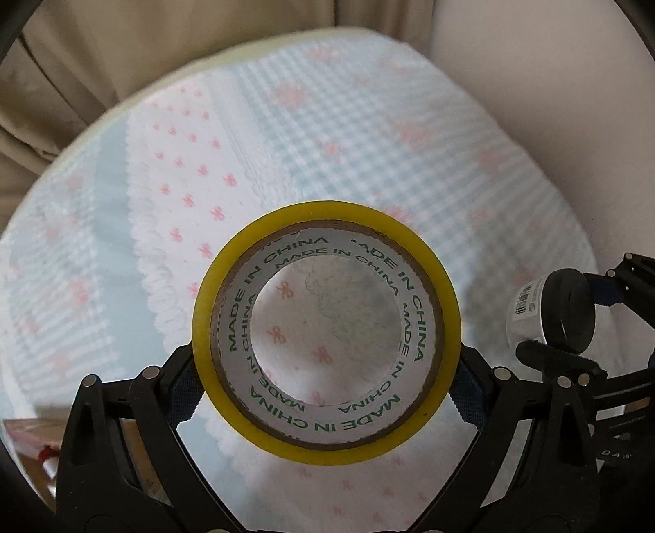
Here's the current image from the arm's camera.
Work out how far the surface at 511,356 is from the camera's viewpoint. 17.7 cm
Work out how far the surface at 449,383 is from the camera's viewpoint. 7.8 cm
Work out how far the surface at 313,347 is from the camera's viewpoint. 18.2 cm
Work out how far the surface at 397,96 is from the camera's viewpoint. 27.1 cm
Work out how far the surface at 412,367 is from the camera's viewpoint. 9.1 cm
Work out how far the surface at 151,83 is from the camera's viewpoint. 30.2 cm
